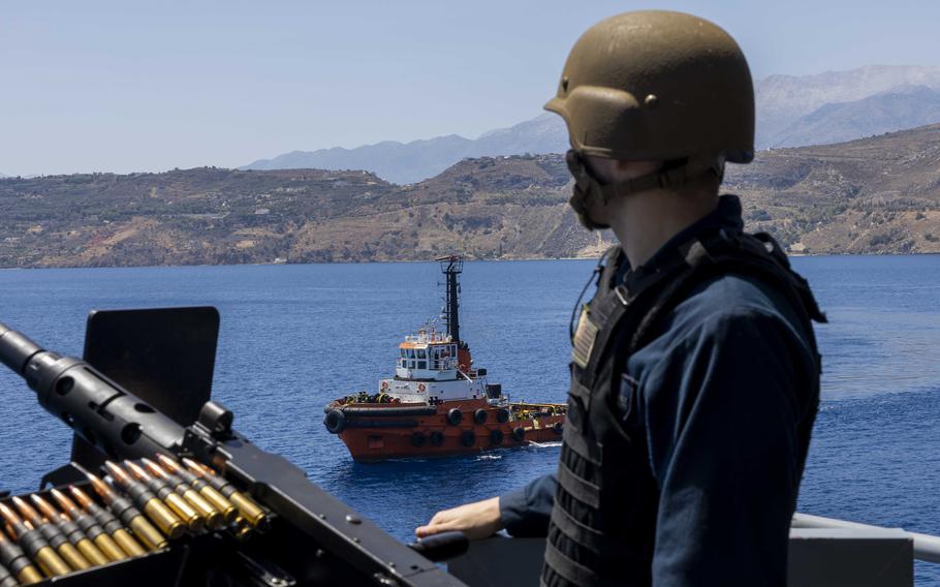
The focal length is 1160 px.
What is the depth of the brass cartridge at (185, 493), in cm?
246.1
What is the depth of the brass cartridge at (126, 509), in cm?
245.5
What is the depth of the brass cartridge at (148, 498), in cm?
244.1
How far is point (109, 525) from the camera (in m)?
2.500
